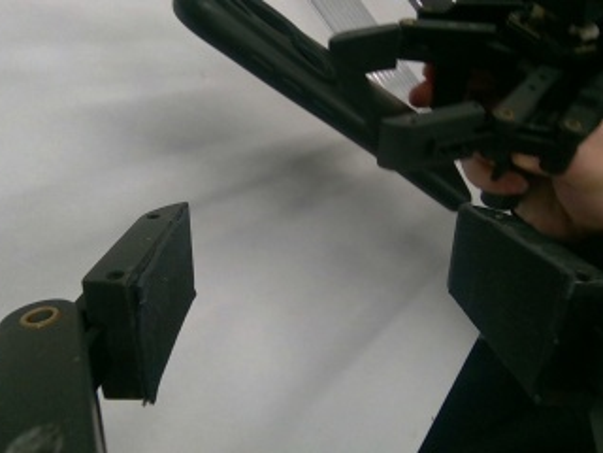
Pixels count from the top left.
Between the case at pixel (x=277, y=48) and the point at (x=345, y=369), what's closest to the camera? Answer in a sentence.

That's the case at pixel (x=277, y=48).

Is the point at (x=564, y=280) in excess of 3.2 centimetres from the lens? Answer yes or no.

yes

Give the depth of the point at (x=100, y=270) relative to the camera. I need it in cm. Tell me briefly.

Estimated at 6.8 centimetres.

